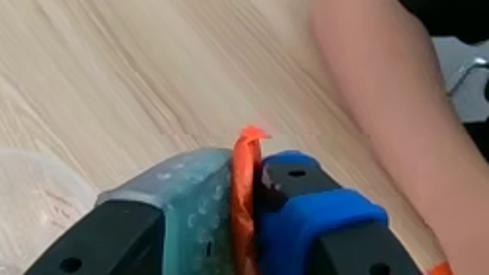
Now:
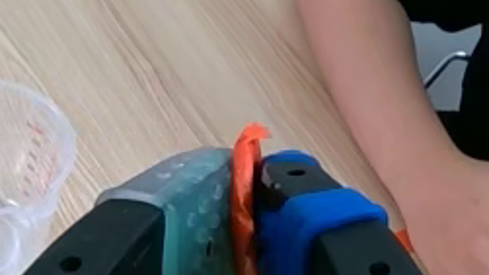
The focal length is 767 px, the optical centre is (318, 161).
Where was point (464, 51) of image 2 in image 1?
[485, 59]
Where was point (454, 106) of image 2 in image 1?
[481, 118]
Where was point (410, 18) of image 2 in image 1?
[430, 34]
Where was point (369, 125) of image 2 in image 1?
[400, 154]
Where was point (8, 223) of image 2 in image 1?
out of view
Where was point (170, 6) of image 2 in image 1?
[183, 42]
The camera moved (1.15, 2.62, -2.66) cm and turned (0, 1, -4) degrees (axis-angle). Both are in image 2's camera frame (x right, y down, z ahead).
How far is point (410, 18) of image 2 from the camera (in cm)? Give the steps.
Same point in image 1: (430, 34)
Lens distortion: small
With the camera's turn undone = (430, 34) rotated by (0, -1, 4) degrees = (425, 42)
Disparity in y = 42 − 18 = 24 px
Pixels from centre = 42 − 161 = -119 px
Depth = (focal length × move down − pixels from centre × move ahead) / disparity = (767 × 2.62 − (-119) × (-2.66)) / 24 = (2009.54 − 316.54) / 24 = 1693 / 24 = 70.5 cm
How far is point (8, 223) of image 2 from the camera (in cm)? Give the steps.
Same point in image 1: out of view, so can't triangulate
Depth ≈ 37.2 cm
